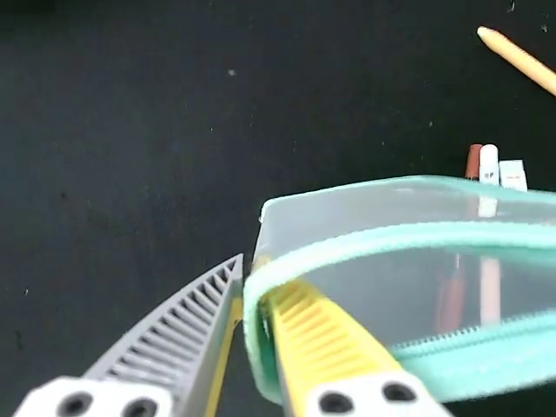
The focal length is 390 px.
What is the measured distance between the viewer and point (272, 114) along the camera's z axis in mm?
311

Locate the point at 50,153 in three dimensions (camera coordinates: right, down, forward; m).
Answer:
(-0.181, -0.042, 0.331)

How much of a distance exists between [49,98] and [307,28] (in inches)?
8.86

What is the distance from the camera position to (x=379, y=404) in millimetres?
71

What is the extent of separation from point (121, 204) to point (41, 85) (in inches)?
5.23

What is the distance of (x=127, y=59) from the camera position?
33.7 cm

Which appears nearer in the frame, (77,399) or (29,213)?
(77,399)

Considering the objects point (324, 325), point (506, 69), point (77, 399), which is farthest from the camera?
point (506, 69)

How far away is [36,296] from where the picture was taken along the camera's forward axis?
311mm

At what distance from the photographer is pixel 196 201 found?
30.7cm

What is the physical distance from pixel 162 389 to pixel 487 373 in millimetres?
72

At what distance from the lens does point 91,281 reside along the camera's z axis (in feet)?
1.009

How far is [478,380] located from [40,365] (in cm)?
31.7

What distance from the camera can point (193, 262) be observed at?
30.0cm

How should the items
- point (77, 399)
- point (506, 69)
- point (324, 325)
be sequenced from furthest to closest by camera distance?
1. point (506, 69)
2. point (324, 325)
3. point (77, 399)

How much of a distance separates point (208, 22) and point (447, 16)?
0.190 meters

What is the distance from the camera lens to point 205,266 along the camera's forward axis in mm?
298

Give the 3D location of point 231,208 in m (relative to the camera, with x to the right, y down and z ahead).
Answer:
(-0.028, 0.003, 0.303)

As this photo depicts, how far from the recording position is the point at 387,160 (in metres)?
0.293

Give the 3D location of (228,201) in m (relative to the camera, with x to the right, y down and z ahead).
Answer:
(-0.030, -0.002, 0.304)

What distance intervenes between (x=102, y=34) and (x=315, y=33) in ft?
0.603

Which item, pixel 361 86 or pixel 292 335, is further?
pixel 361 86
